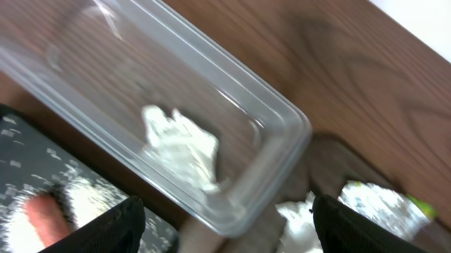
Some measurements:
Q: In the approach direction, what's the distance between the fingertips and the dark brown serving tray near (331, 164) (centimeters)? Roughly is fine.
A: 19 cm
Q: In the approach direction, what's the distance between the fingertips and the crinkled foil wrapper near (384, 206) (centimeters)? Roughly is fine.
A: 15 cm
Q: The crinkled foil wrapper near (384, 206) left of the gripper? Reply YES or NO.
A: NO
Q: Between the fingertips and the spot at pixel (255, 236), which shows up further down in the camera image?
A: the spot at pixel (255, 236)
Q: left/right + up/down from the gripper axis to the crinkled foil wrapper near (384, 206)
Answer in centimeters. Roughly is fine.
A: right by 20 cm, down by 15 cm
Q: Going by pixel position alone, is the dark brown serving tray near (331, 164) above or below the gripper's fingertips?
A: above
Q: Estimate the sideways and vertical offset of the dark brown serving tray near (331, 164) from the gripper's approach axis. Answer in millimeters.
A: right by 143 mm, down by 111 mm
